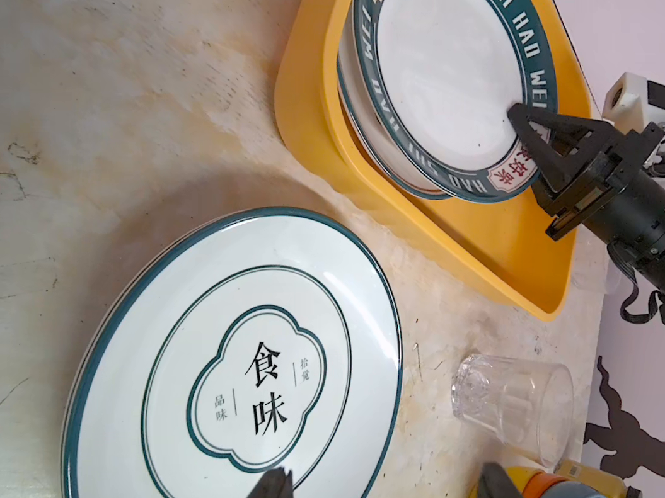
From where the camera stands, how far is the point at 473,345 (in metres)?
0.42

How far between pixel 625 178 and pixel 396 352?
20.0 centimetres

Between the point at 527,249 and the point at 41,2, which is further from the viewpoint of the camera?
the point at 527,249

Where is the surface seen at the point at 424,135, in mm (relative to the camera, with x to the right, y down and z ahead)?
(70, -79, 308)

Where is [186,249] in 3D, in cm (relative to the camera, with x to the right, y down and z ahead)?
(-6.3, 0.0, 19.7)

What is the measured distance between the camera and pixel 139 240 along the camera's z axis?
0.706 feet

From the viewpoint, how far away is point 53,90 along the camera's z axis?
0.19m

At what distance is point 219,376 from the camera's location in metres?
0.23

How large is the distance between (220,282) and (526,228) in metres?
0.36

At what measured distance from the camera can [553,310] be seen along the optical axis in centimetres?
38.1

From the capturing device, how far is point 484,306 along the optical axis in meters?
0.43

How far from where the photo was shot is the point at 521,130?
33.4 cm

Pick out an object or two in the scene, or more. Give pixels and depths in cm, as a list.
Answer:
- white plate (227,390): 23.5 cm
- green lettered-rim plate (449,62): 32.5 cm

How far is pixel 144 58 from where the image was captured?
0.21 m

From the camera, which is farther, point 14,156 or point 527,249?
point 527,249

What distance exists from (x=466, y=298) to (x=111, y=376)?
31.8 centimetres

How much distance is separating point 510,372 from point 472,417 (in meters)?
0.06

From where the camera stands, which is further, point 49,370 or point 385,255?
point 385,255
